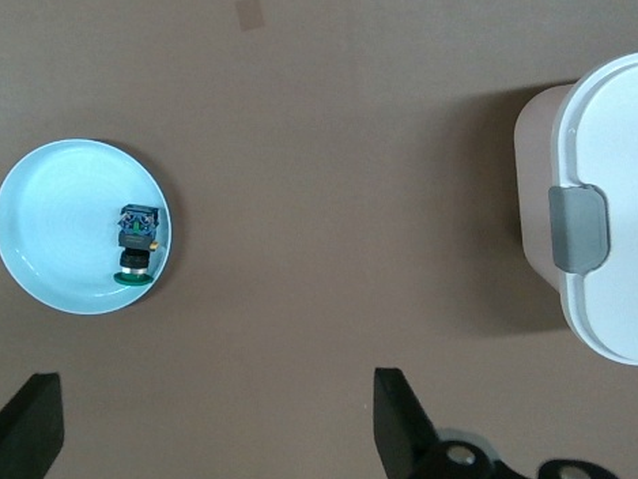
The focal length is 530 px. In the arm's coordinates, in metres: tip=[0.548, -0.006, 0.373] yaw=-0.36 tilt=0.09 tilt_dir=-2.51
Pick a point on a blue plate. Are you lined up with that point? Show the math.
Blue plate: pixel (61, 200)
Going straight down, the gripper lands at: (263, 179)
Gap right in the picture ≈ -0.211 m
Gap up in the picture ≈ -0.021 m
Picture right, in the arm's axes = (cos(yaw), sin(yaw)) = (cos(-0.36), sin(-0.36)) = (0.936, -0.352)
Picture up, in the arm's axes = (-sin(yaw), cos(yaw)) = (0.352, 0.936)
Move = gap right × picture right + gap up × picture up = -0.211 × (0.936, -0.352) + (-0.021) × (0.352, 0.936) = (-0.205, 0.055) m
Target = tip + move = (0.548, -0.006) + (-0.205, 0.055) = (0.343, 0.049) m
Distance to move = √((-0.205)² + 0.055²) = 0.212 m
Lined up (within 0.02 m)? 0.212 ≥ 0.02, so no
